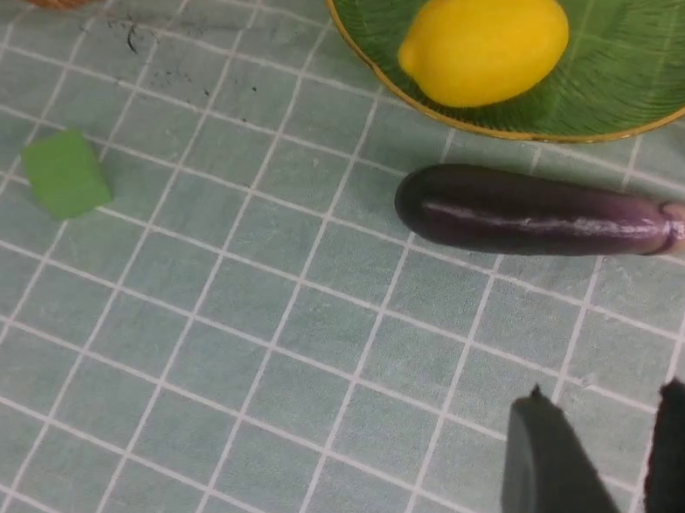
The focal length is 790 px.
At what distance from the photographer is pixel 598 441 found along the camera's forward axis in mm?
397

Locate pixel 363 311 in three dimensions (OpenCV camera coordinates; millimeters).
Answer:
(12, 30, 428)

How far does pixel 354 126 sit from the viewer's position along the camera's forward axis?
18.47 inches

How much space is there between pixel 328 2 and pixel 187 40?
10.0 centimetres

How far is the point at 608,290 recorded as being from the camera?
16.66 inches

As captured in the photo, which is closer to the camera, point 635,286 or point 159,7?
point 635,286

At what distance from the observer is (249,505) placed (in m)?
0.397

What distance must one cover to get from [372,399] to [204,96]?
0.699ft

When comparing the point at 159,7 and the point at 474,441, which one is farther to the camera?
the point at 159,7

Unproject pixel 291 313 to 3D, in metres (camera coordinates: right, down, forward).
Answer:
(-0.028, 0.031, 0.431)

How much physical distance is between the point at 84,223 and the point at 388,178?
0.590 ft

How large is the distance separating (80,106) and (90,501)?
239 mm

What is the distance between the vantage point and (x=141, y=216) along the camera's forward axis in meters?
0.458

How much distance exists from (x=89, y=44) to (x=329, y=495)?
0.319 meters

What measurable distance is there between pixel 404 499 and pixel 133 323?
174 millimetres

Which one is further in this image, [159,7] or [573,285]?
[159,7]

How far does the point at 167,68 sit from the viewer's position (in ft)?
1.616

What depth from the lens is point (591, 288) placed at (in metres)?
0.424

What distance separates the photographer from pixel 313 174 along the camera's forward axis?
0.460 metres

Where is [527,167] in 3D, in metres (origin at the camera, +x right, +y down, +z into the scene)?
(0.103, -0.049, 0.450)

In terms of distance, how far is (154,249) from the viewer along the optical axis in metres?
0.450
